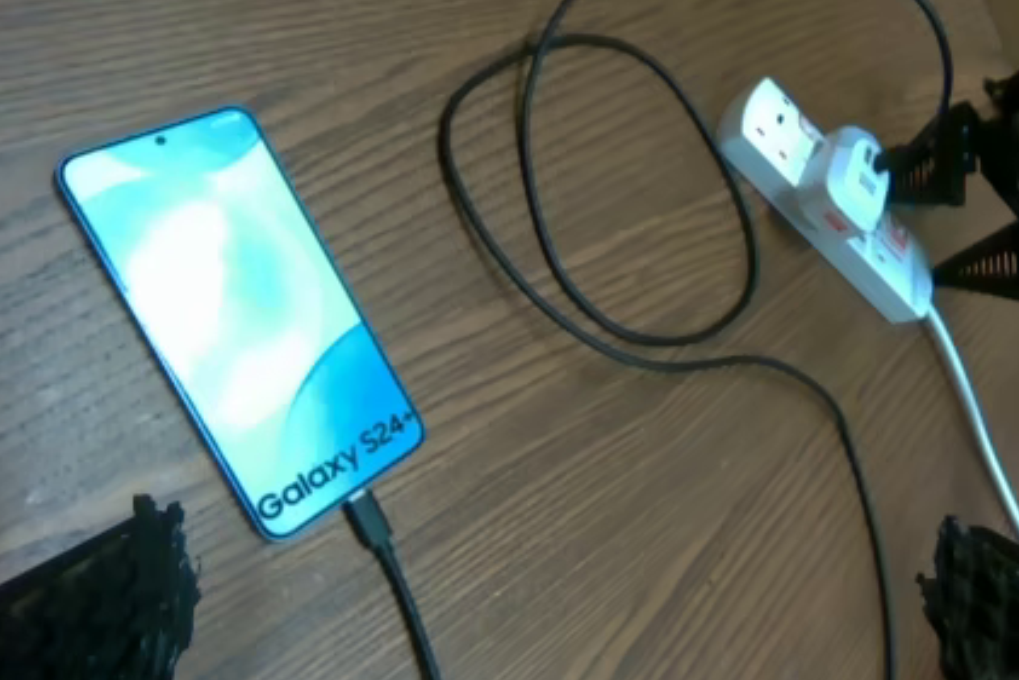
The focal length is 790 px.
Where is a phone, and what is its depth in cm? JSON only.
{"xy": [192, 216], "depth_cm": 29.4}
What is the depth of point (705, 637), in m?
0.403
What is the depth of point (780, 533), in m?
0.452
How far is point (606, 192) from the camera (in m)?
0.434
